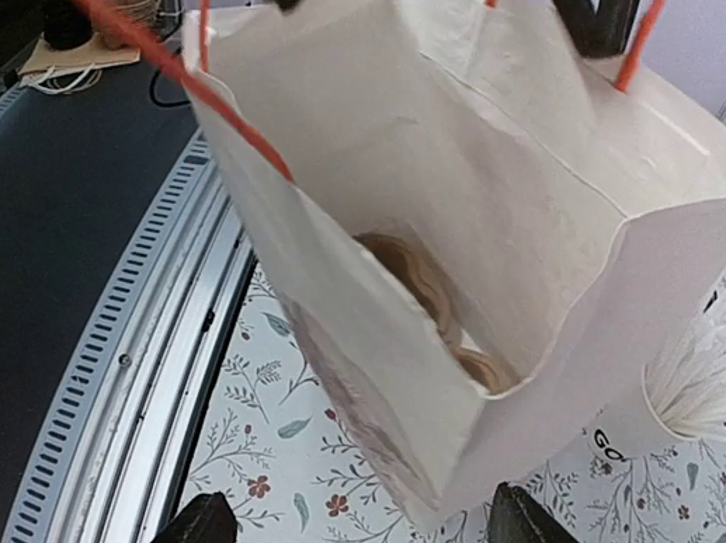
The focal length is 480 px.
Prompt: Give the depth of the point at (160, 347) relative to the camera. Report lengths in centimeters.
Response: 39.7 cm

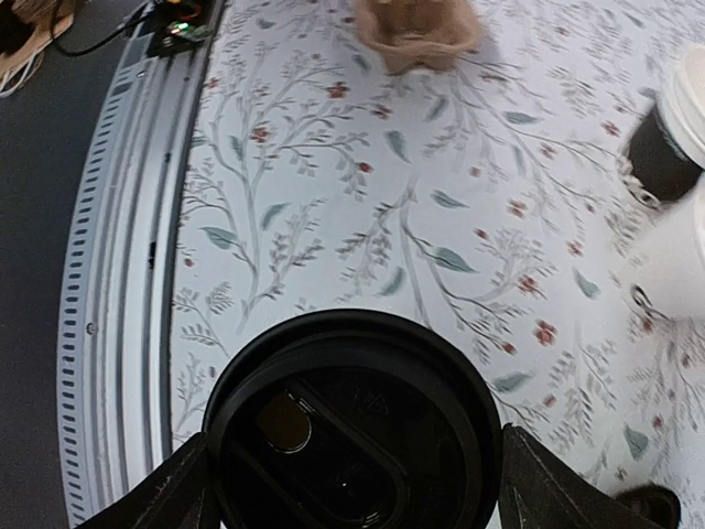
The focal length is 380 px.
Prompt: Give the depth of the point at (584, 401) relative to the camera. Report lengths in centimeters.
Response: 22.0 cm

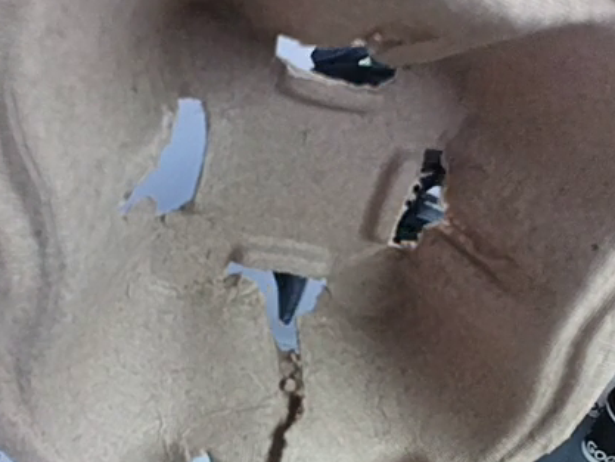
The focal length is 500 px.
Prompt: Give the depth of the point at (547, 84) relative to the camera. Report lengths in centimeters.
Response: 6.8 cm

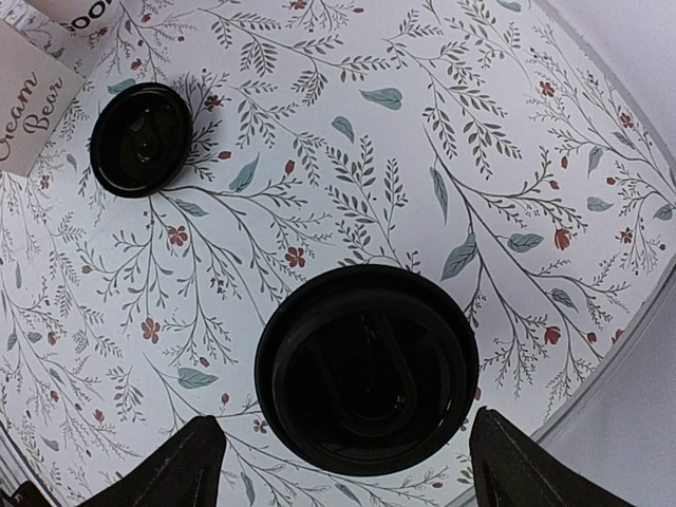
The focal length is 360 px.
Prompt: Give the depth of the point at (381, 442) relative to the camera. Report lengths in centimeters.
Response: 11.9 cm

